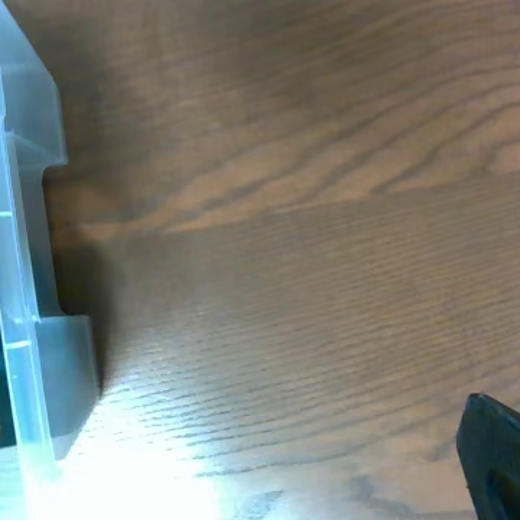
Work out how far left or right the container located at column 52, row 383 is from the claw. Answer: Left 0.075 m.
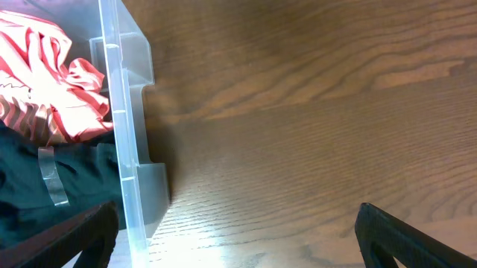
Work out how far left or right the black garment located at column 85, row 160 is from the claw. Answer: Left 0.148 m.
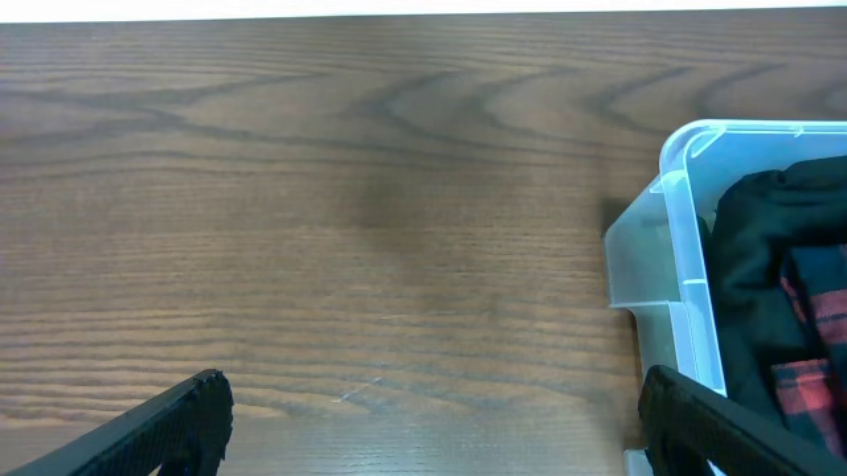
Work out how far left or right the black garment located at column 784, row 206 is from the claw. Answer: Right 0.217 m.
